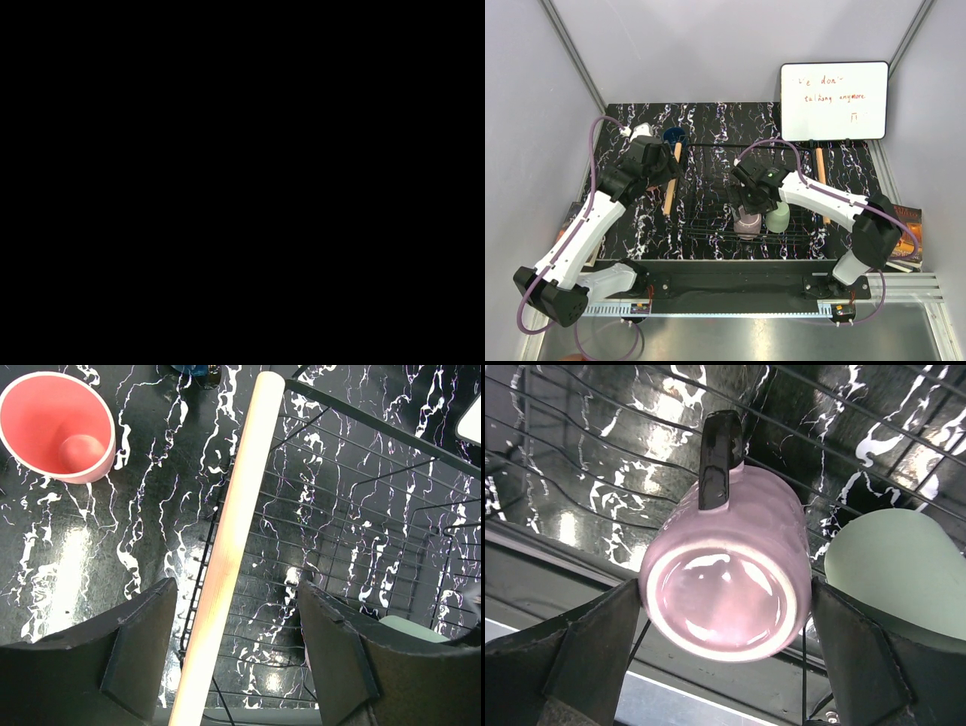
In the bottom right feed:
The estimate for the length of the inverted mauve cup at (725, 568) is 10.8 cm.
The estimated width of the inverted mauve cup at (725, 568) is 7.1 cm.
